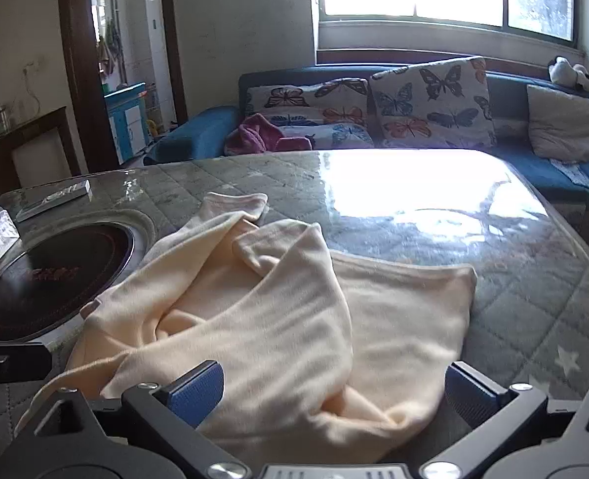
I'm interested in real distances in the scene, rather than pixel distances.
How far is the spot at pixel (179, 82) to the spot at pixel (502, 450)? Reply in plain English.

Straight-line distance, the spot at pixel (179, 82) to the spot at pixel (502, 450): 7.3 ft.

I'd like the distance from the camera to the spot at pixel (502, 450). Reply in plain English.

The estimated depth of the spot at pixel (502, 450) from the camera is 0.2 ft.

How far is the spot at pixel (81, 126) from me, looking through this camera? Reply in plain English.

The spot at pixel (81, 126) is at a depth of 7.0 ft.

Between the spot at pixel (560, 94) and the spot at pixel (338, 410), which is at greater depth? Reply in plain English.

Comparing the spot at pixel (338, 410) and the spot at pixel (560, 94), the more distant object is the spot at pixel (560, 94).

The spot at pixel (179, 82) farther than the spot at pixel (259, 290) by? Reply in plain English.

The difference in camera distance, the spot at pixel (179, 82) minus the spot at pixel (259, 290), is 5.5 ft.

Give the depth of the spot at pixel (488, 130) relative to the camera. Reply in plain English.

The camera sees the spot at pixel (488, 130) at a depth of 5.2 ft.

In three-dimensional space, how far apart are the spot at pixel (560, 94) and the spot at pixel (81, 126)? Reply in plain English.

A string stretched from the spot at pixel (560, 94) to the spot at pixel (81, 126) would measure 9.6 ft.

